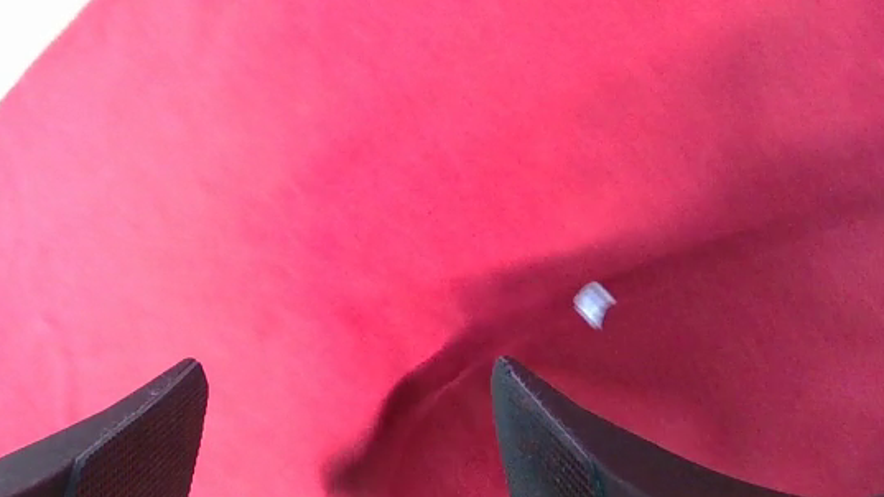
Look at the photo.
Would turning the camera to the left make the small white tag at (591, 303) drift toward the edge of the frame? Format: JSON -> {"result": "yes"}
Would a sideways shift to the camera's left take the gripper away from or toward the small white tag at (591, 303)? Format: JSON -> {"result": "away from"}
